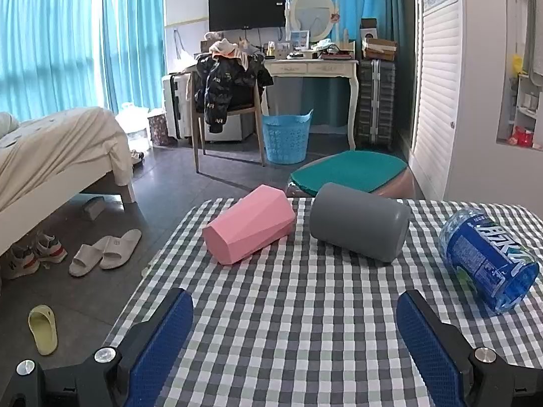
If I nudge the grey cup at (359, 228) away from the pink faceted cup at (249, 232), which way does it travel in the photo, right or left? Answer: right
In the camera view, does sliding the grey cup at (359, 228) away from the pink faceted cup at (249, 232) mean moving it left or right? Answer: right
